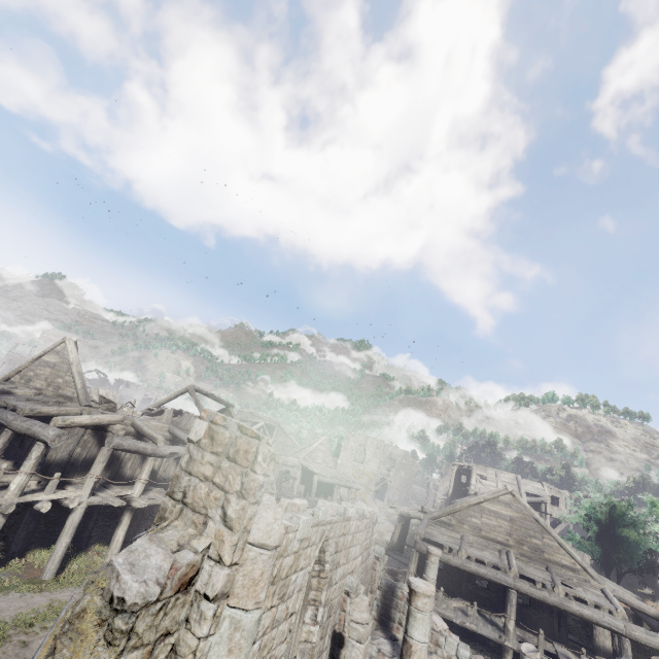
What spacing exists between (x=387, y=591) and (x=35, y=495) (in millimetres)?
14667

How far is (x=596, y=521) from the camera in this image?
2509cm

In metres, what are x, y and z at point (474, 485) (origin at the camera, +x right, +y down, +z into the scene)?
(15.08, 16.26, 34.34)

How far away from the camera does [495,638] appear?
14.7 meters

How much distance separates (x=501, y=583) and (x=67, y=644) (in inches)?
735

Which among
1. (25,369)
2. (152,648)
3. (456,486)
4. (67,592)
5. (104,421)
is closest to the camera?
(152,648)

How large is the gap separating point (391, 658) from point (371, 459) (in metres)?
38.0

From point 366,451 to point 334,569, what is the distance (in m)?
42.9

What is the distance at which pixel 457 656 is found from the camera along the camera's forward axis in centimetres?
1337

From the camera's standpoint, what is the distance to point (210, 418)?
4.82 meters

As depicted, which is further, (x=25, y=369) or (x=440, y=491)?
(x=440, y=491)

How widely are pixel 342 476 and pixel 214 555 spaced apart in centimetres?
3497

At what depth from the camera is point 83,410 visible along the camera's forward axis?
14828mm

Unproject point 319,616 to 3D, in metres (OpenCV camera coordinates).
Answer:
(-0.25, 7.34, 8.43)

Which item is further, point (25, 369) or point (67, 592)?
point (25, 369)

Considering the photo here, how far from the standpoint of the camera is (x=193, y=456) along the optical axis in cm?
464

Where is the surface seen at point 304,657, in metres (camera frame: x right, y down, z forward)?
(-0.62, 8.02, 8.05)

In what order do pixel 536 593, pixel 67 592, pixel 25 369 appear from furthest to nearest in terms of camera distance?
pixel 25 369, pixel 536 593, pixel 67 592

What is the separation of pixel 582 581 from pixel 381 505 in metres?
50.0

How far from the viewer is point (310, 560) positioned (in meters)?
7.45

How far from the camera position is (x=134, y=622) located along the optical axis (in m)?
3.17

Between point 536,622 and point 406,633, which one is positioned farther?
point 536,622

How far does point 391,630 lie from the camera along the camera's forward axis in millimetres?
14328
